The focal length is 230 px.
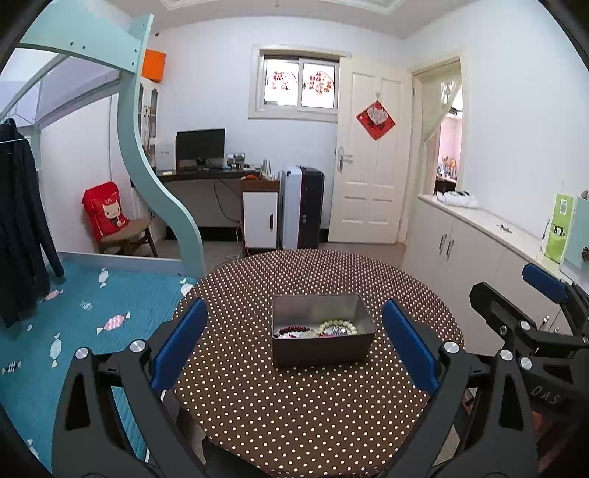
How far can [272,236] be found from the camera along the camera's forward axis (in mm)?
1818

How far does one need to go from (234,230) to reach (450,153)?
4.90 m

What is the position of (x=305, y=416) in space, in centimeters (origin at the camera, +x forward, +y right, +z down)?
(21.3, 1.3, 22.0)

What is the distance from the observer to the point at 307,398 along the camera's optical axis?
0.783ft

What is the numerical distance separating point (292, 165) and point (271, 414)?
2176 millimetres

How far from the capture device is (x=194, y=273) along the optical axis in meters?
0.91

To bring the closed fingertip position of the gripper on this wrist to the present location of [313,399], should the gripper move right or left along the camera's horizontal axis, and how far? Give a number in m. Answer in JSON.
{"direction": "right", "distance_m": 0.024}

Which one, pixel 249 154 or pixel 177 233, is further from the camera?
pixel 249 154

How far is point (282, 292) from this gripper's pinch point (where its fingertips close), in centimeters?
34.3

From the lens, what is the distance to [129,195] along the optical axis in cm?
160.3

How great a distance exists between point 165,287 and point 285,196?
1243mm

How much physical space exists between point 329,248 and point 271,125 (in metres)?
1.40

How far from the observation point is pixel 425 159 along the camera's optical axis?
6.911 feet

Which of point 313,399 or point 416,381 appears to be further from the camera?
point 313,399

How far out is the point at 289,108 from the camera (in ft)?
6.73

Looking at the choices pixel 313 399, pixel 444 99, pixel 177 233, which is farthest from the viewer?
pixel 444 99

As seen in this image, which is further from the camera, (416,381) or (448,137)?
(448,137)

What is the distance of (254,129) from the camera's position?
2.03 m

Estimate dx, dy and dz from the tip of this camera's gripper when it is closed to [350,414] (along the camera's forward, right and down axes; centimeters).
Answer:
(8.2, 6.9, 18.9)

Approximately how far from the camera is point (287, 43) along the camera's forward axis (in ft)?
5.52

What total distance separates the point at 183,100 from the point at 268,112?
909 mm

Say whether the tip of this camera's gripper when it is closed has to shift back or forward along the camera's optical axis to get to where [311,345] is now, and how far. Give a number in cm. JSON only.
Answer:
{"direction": "forward", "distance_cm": 14.0}

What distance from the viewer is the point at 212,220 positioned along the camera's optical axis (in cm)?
235.7

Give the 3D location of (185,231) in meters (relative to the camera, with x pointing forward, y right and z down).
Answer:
(0.830, -0.439, -0.022)

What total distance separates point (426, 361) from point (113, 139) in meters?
2.32

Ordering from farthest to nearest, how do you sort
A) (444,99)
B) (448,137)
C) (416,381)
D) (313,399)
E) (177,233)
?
(448,137) → (444,99) → (177,233) → (313,399) → (416,381)

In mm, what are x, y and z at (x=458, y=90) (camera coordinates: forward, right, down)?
(1334, 1505, -1359)
